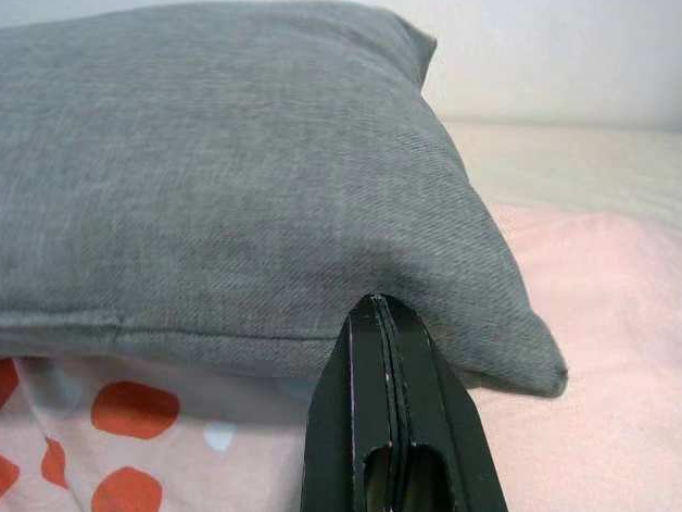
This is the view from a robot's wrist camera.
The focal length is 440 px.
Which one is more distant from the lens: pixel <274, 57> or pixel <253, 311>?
pixel <274, 57>
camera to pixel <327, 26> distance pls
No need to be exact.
19 cm
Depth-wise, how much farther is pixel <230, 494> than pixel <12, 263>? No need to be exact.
3 cm
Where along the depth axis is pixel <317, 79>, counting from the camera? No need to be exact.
15 cm
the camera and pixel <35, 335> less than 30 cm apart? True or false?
true
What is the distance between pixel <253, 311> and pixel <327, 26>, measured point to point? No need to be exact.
14 cm
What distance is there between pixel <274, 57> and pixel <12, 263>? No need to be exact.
11 cm
